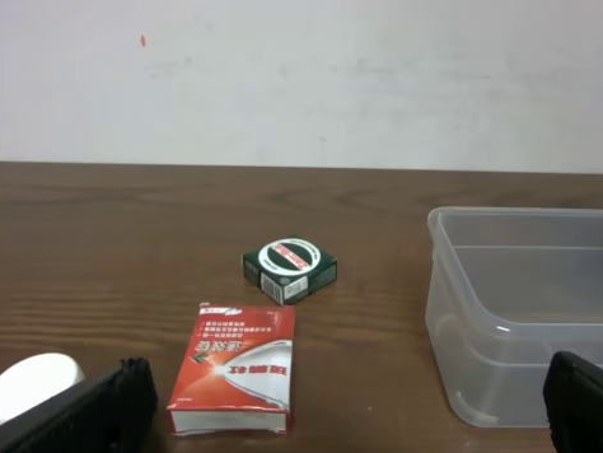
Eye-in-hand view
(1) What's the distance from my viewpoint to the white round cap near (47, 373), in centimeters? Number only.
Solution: 16.5
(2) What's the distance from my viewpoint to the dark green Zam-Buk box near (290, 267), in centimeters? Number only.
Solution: 36.3
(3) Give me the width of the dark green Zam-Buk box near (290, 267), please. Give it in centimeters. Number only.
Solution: 6.6
